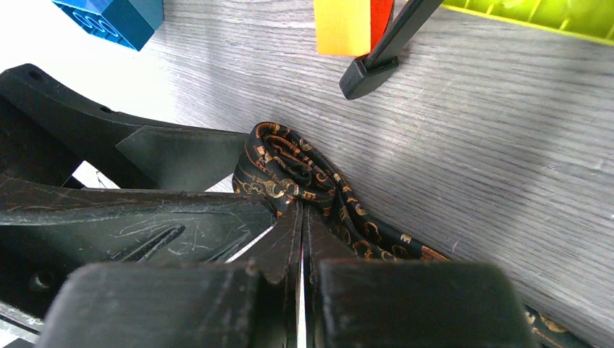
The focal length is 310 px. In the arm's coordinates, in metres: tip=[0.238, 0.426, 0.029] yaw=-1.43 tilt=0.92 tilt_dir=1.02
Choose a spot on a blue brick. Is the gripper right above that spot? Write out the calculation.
Blue brick: pixel (116, 18)
Spot straight below the gripper: (302, 210)
Gap right in the picture: about -0.141 m
Gap up in the picture: about 0.092 m
Picture right, in the arm's axes = (cos(yaw), sin(yaw)) = (cos(-1.43), sin(-1.43)) = (0.140, -0.990)
Picture up, in the arm's axes = (-sin(yaw), cos(yaw)) = (0.990, 0.140)
Move = gap right * picture right + gap up * picture up = -0.141 * (0.140, -0.990) + 0.092 * (0.990, 0.140) = (0.071, 0.152) m
New position = tip + move = (0.238, 0.426) + (0.071, 0.152) = (0.309, 0.578) m
Length of the move = sqrt(0.071^2 + 0.152^2) = 0.168 m
Lined up (within 0.02 m)? 0.168 >= 0.02, so no
